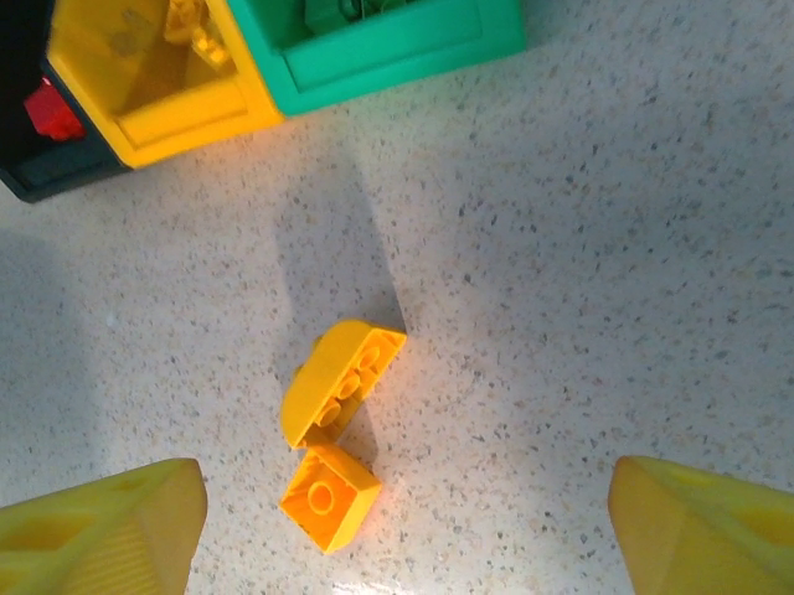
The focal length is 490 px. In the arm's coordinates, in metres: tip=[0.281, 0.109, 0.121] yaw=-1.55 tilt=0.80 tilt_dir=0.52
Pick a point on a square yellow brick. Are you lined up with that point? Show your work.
Square yellow brick: at (329, 495)
Going straight down, the gripper lands at: (532, 445)
Offset right in the picture ≈ -0.083 m
Offset up in the picture ≈ -0.021 m
Picture right, in the arm's axes = (cos(yaw), sin(yaw)) = (cos(-1.55), sin(-1.55)) = (0.021, -1.000)
Picture up, in the arm's axes = (-sin(yaw), cos(yaw)) = (1.000, 0.021)
Move = offset right * picture right + offset up * picture up = -0.083 * (0.021, -1.000) + (-0.021) * (1.000, 0.021) = (-0.023, 0.083) m
Target = tip + move = (0.281, 0.109) + (-0.023, 0.083) = (0.258, 0.192) m
Length of the move = sqrt((-0.023)^2 + 0.083^2) = 0.086 m
Lined up (within 0.02 m)? 0.086 >= 0.02, so no
